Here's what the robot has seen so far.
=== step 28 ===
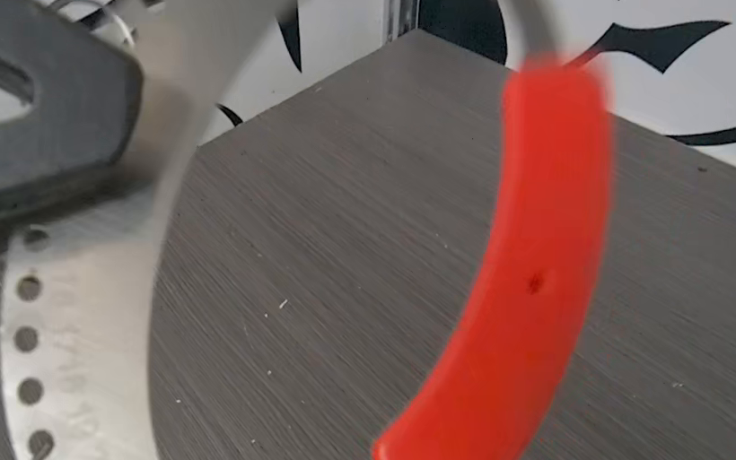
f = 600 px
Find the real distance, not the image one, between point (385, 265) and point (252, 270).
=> 0.113 m
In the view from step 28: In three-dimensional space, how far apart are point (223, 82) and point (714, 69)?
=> 0.627 m
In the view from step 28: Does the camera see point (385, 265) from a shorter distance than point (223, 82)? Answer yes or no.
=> no
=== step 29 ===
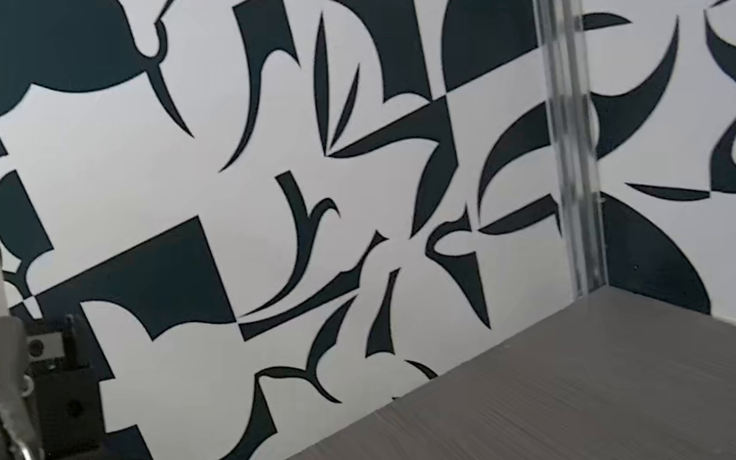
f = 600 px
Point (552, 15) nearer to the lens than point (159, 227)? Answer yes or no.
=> no
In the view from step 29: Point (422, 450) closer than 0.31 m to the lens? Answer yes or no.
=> no
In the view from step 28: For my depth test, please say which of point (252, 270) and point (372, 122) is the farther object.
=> point (372, 122)
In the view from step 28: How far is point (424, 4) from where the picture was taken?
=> 0.858 m
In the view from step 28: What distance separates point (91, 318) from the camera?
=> 0.092 m
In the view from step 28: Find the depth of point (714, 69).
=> 0.649 m
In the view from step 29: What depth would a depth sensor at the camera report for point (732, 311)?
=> 0.800 m
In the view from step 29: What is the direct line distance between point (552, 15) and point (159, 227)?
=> 0.514 m
